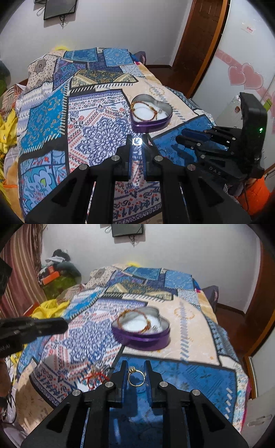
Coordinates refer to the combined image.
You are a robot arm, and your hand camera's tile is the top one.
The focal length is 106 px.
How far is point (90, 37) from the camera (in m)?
1.019
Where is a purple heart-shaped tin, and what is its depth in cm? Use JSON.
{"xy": [151, 123], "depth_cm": 21.1}
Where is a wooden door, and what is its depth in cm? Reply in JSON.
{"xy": [198, 43], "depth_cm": 136.3}
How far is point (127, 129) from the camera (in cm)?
23.1
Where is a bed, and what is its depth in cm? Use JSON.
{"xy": [51, 120], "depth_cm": 19.3}
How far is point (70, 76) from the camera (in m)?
0.358
